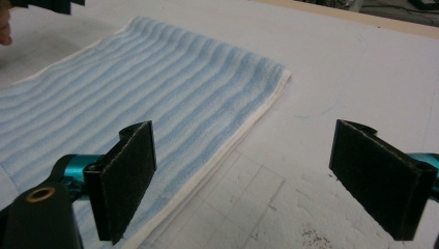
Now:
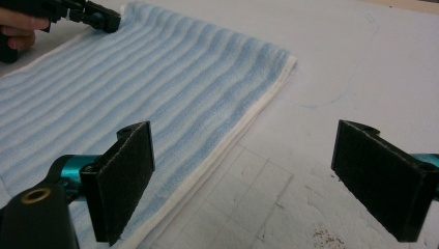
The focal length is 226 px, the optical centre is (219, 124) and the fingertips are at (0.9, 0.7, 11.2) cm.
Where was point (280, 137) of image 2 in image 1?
[274, 145]
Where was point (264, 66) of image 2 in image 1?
[262, 79]
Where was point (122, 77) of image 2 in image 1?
[127, 86]
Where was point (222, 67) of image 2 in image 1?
[222, 79]
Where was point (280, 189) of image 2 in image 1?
[273, 192]
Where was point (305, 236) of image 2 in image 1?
[295, 235]
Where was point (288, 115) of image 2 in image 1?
[282, 125]
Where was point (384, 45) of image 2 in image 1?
[373, 62]
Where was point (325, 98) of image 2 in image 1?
[317, 109]
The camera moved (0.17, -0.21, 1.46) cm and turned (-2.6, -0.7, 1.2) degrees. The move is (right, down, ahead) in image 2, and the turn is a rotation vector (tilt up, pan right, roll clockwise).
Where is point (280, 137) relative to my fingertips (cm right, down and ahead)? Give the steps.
Match in image 1: (274, 145)
Lens distortion: small
With the camera's turn undone = (274, 145) rotated by (2.6, 0.7, -1.2) degrees = (277, 134)
Parallax in x = 277 − 280 = -3 px, too small to triangulate
Depth ≈ 17.3 cm
Right of the camera = (x − centre x) × depth ÷ focal length = (280 − 219) × 17.3 ÷ 226 = 4.7 cm
Down from the camera = (y − centre y) × depth ÷ focal length = (137 − 124) × 17.3 ÷ 226 = 1.0 cm
From the fingertips = (right, down, depth) − fingertips = (4.7, 1.0, 17.3) − (0.9, 0.7, 11.2) = (3.8, 0.3, 6.1) cm
Between the fingers? no
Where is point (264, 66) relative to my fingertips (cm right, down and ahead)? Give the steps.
Match in image 1: (262, 79)
Lens distortion: small
With the camera's turn undone = (262, 79) rotated by (2.6, 0.7, -1.2) degrees = (264, 67)
Parallax in y = 67 − 66 = 1 px, too small to triangulate
Depth ≈ 22.5 cm
Right of the camera = (x − centre x) × depth ÷ focal length = (264 − 219) × 22.5 ÷ 226 = 4.5 cm
Down from the camera = (y − centre y) × depth ÷ focal length = (66 − 124) × 22.5 ÷ 226 = -5.8 cm
From the fingertips = (right, down, depth) − fingertips = (4.5, -5.8, 22.5) − (0.9, 0.7, 11.2) = (3.6, -6.5, 11.3) cm
Between the fingers? no
